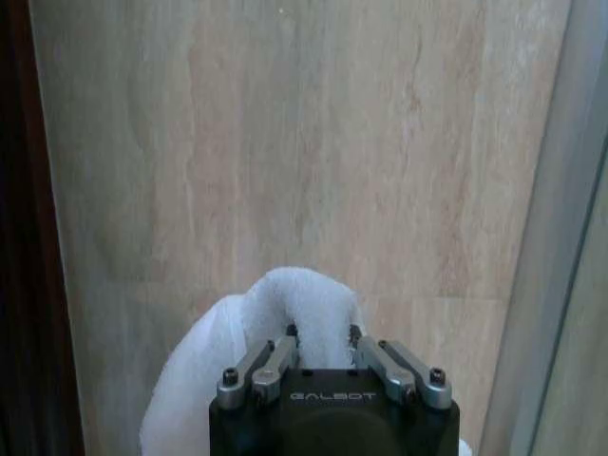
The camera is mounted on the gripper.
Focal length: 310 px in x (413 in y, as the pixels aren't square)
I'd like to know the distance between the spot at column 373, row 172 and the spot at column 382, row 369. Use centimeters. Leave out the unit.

21.6

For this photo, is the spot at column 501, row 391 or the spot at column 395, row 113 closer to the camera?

spot at column 395, row 113

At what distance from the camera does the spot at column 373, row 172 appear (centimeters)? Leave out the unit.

32.8

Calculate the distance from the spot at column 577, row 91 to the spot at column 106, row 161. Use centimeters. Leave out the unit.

47.9

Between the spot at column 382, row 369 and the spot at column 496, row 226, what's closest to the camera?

spot at column 382, row 369

